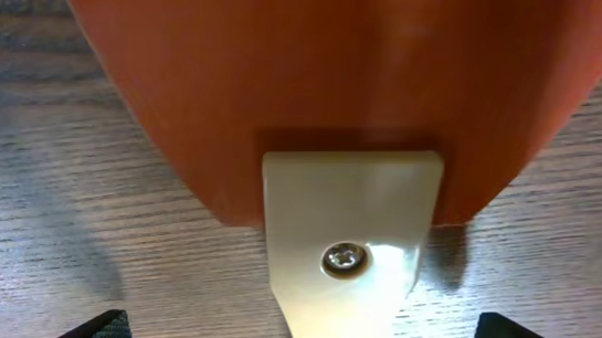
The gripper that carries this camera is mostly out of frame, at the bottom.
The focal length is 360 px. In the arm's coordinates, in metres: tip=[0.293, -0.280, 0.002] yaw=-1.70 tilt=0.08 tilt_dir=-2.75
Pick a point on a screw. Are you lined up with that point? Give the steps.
Screw: at (345, 257)
Spot straight below the gripper: (297, 329)
Gap right in the picture ~ 0.011 m
Gap up in the picture ~ 0.026 m
Picture right, in the arm's axes = (cos(yaw), sin(yaw)) = (cos(-1.70), sin(-1.70)) = (-0.129, -0.992)
Picture up, in the arm's axes = (-sin(yaw), cos(yaw)) = (0.992, -0.129)
Move = gap right * picture right + gap up * picture up = 0.011 * (-0.129, -0.992) + 0.026 * (0.992, -0.129) = (0.024, -0.014) m
Target = tip + move = (0.293, -0.280) + (0.024, -0.014) = (0.317, -0.294) m
Distance to move = sqrt(0.024**2 + (-0.014)**2) = 0.028 m
Lined up (within 0.02 m)? 0.028 >= 0.02, so no
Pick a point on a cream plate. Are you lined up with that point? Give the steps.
Cream plate: at (351, 298)
Spot straight below the gripper: (297, 329)
Gap right in the picture ~ 0.013 m
Gap up in the picture ~ 0.014 m
Picture right, in the arm's axes = (cos(yaw), sin(yaw)) = (cos(-1.70), sin(-1.70)) = (-0.129, -0.992)
Picture up, in the arm's axes = (-sin(yaw), cos(yaw)) = (0.992, -0.129)
Move = gap right * picture right + gap up * picture up = 0.013 * (-0.129, -0.992) + 0.014 * (0.992, -0.129) = (0.012, -0.015) m
Target = tip + move = (0.293, -0.280) + (0.012, -0.015) = (0.305, -0.295) m
Distance to move = sqrt(0.012**2 + (-0.015)**2) = 0.019 m
Lined up (within 0.02 m)? 0.019 < 0.02, so yes
